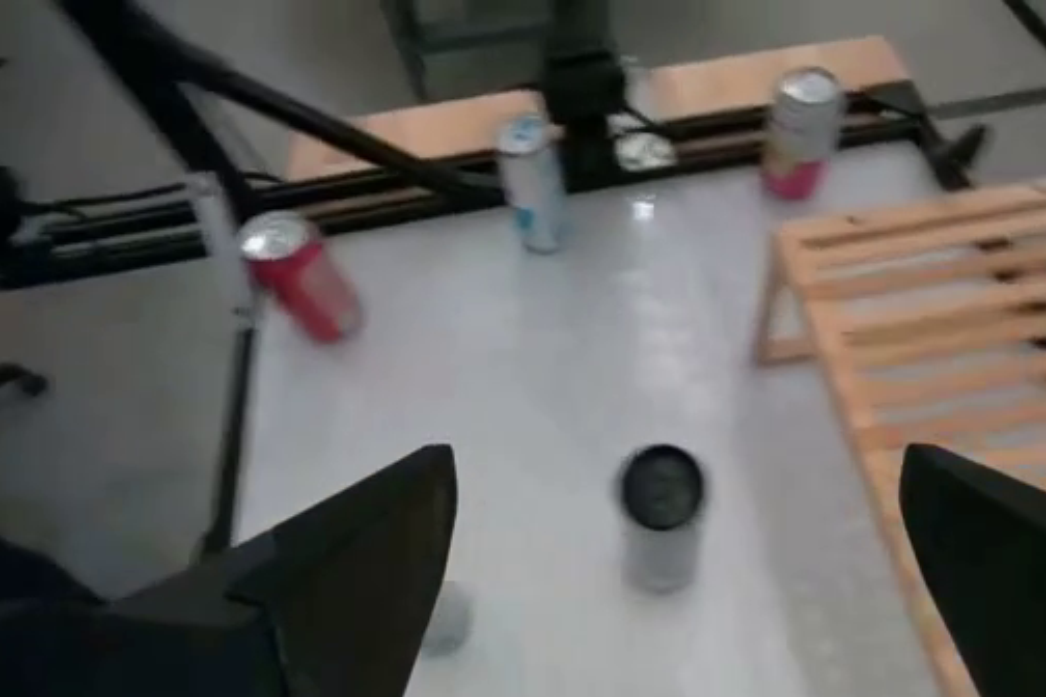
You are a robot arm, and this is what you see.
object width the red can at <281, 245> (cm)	5.7
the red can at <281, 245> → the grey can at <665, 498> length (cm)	38.9
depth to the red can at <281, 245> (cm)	55.4
